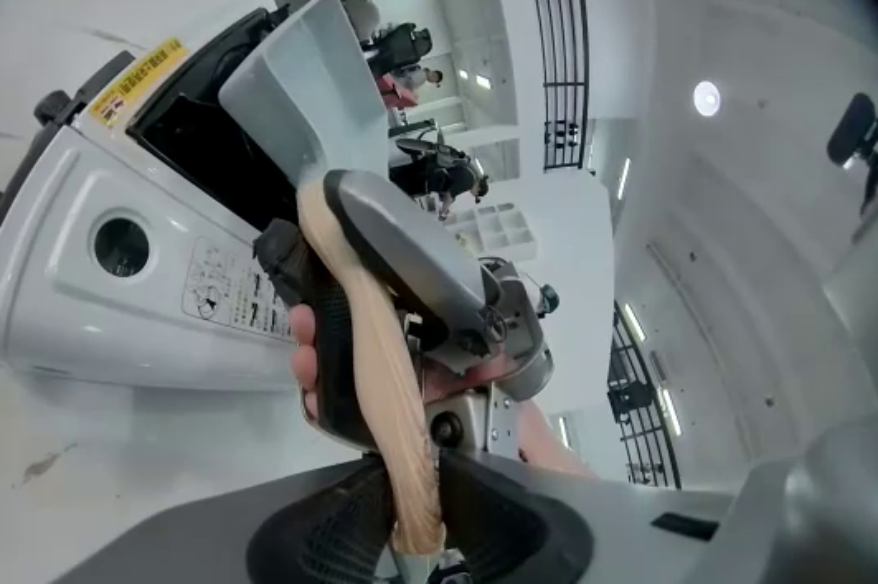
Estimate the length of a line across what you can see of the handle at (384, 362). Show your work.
Real size ≈ 2.3 cm
Edge pixels: (353, 372), (409, 356)
Apparent size = √((409 - 353)² + (372 - 356)²) = 58 px
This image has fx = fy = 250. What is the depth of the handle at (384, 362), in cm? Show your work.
Distance from the camera = focal length × real size / apparent size = 250 × 2.3 / 58 = 9.9 cm
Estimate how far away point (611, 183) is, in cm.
385.3
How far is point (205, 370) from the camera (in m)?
0.097
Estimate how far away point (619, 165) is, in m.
3.558
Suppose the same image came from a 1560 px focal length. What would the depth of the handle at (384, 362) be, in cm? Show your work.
Distance from the camera = focal length × real size / apparent size = 1560 × 2.3 / 58 = 61.9 cm
